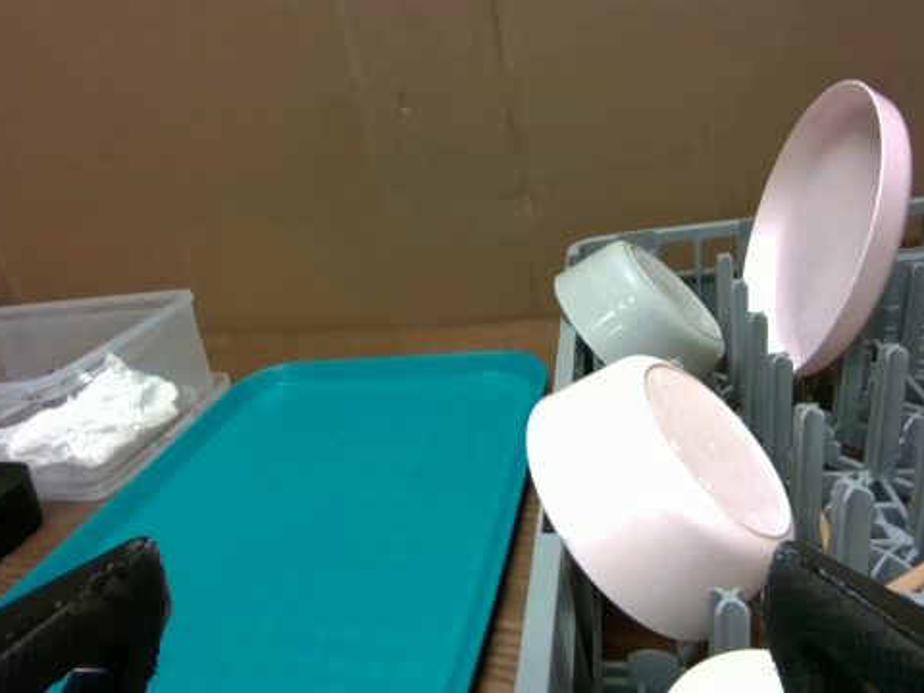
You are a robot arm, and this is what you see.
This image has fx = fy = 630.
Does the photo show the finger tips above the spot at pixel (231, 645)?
Yes.
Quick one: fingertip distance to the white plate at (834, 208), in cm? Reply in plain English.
The distance separating the white plate at (834, 208) from the fingertips is 39.7 cm.
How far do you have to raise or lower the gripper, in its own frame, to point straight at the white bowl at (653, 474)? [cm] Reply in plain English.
The up/down offset of the white bowl at (653, 474) from the tool axis, in the gripper frame, is 6.1 cm down.
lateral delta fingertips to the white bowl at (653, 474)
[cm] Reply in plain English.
Compared with the fingertips, the white bowl at (653, 474) sits off to the side by 6.6 cm to the right.
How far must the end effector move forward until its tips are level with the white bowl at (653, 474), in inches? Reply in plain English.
Depth-wise, along the approach, the white bowl at (653, 474) lies in front of the fingers by 4.3 in.
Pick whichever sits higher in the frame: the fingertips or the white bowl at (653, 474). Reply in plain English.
In the frame, the white bowl at (653, 474) appears higher than the fingertips.
